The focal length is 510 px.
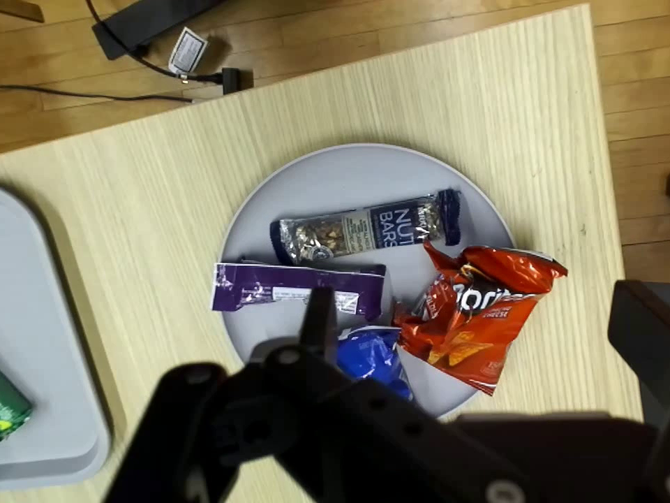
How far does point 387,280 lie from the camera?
1.461ft

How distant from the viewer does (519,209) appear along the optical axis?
415 millimetres

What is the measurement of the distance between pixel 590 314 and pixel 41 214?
1.624 ft

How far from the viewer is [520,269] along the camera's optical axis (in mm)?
369

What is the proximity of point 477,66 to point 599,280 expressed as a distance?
208 millimetres

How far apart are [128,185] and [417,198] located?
251 mm

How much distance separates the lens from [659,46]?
38.51 inches

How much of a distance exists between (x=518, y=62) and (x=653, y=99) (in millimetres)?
831

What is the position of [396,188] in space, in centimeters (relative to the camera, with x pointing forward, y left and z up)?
(42.2, -5.1, 5.2)

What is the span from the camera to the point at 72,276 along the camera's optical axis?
0.492 m

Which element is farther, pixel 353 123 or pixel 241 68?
pixel 241 68

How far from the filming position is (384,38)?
41.27 inches

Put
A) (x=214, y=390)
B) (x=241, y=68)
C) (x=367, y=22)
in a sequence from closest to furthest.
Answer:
1. (x=214, y=390)
2. (x=367, y=22)
3. (x=241, y=68)

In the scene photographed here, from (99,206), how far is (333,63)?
73.6cm

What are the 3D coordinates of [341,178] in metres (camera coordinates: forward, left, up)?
(0.427, -0.006, 0.061)

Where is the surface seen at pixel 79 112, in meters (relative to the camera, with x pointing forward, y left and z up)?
(1.210, 0.576, 0.317)

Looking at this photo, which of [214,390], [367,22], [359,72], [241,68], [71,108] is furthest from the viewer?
[71,108]

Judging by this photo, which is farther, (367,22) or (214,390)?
(367,22)

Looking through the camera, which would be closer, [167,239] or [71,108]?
[167,239]

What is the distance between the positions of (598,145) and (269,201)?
274mm

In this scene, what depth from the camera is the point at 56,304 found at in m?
0.484

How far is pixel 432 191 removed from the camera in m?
0.418

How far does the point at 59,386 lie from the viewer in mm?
525
